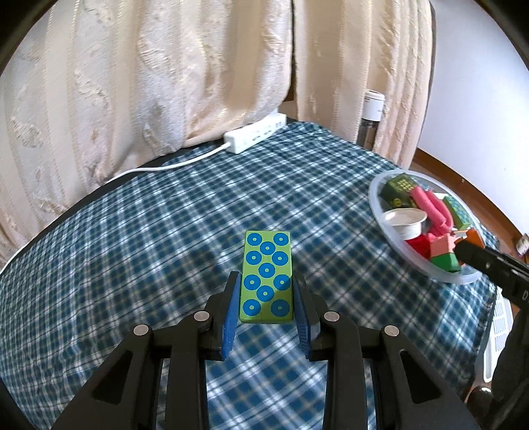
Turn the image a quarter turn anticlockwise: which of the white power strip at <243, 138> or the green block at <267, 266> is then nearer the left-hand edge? The white power strip.
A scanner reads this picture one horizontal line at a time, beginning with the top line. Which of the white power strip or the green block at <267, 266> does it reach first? The white power strip.
